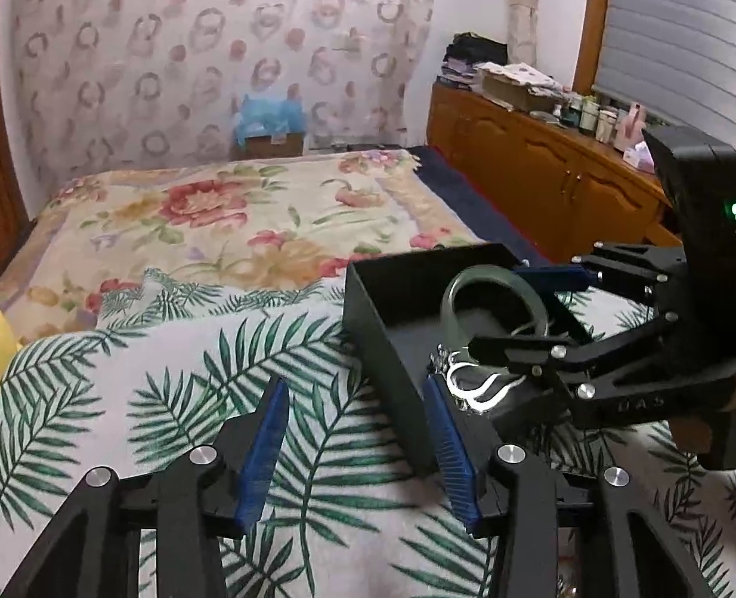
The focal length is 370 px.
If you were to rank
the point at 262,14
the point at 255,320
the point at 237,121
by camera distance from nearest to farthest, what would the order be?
the point at 255,320, the point at 262,14, the point at 237,121

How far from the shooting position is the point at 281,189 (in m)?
1.066

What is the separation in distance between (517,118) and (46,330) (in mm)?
1847

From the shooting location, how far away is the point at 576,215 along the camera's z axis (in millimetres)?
1282

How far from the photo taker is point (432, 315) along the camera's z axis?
27.2 cm

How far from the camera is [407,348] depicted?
246 mm

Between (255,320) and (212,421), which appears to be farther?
(255,320)

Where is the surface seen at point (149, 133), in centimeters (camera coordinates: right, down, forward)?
(-112.9, -85.6, 151.5)

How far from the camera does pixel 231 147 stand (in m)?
1.763

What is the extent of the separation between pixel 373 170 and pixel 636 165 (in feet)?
3.321

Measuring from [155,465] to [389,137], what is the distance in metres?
2.157

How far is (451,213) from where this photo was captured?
105.3 cm

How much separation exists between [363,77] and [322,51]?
280 mm

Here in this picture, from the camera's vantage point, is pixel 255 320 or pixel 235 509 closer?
pixel 235 509

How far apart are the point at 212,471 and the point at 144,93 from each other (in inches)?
78.70

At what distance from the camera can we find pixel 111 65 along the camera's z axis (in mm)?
1193

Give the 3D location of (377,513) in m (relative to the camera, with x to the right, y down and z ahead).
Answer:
(0.006, 0.112, 0.168)

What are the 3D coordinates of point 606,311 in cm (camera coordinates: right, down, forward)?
(23.9, 1.4, 31.1)

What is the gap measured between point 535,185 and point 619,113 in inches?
24.41

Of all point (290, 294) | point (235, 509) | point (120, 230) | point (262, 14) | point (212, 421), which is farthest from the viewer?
point (262, 14)

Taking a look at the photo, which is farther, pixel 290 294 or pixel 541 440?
pixel 290 294

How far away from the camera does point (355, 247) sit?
848mm

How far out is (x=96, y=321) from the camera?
0.559m
